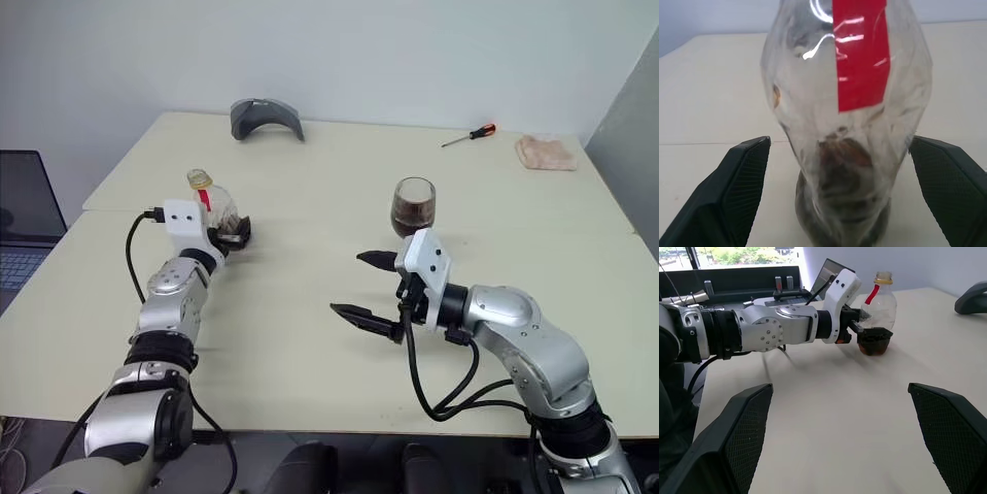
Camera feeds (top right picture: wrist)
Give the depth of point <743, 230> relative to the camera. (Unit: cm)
6.9cm
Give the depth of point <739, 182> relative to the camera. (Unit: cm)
6.6cm
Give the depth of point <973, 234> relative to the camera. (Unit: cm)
6.2cm
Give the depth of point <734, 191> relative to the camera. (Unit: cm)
6.3cm
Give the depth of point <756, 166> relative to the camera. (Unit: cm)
8.2cm
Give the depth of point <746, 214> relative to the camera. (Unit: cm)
7.1cm
